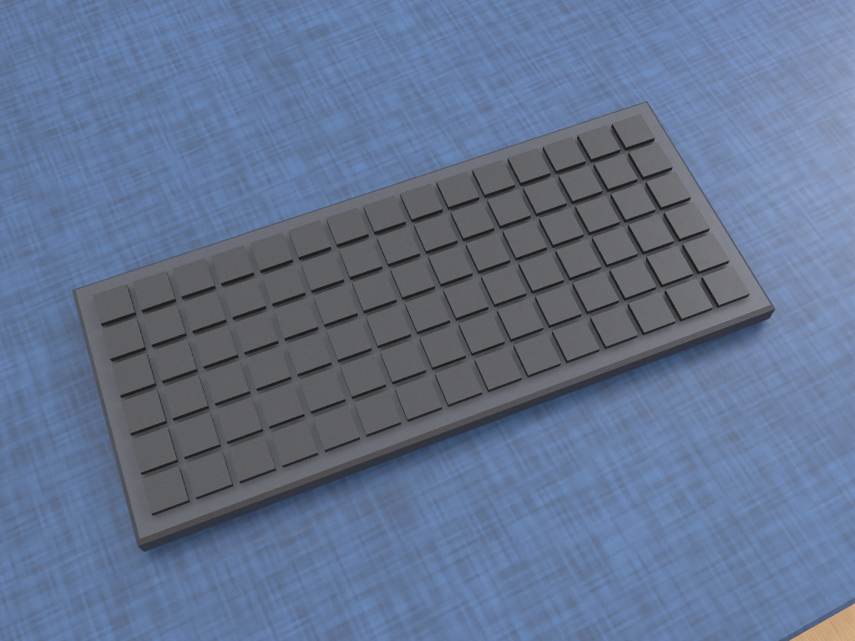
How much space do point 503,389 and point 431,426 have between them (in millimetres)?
36

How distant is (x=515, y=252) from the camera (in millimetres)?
466

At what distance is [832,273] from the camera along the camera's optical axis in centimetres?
47.8

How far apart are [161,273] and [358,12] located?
0.197 meters

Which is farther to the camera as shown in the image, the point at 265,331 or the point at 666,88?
the point at 666,88

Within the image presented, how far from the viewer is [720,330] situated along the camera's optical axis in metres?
0.454

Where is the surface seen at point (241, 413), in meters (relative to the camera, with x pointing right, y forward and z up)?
(-0.081, 0.432, -0.041)

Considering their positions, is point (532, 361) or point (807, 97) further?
point (807, 97)

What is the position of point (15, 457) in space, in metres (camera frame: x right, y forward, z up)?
(-0.184, 0.442, -0.061)

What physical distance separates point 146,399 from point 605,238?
0.731ft

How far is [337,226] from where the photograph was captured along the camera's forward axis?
474 millimetres

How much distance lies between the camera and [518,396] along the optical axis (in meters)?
0.437

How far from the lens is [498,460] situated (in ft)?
1.438

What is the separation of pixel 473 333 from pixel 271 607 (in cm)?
14.6

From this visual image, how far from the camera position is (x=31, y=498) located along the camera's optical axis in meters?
0.433

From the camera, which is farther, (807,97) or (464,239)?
(807,97)

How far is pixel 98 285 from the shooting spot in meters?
0.465
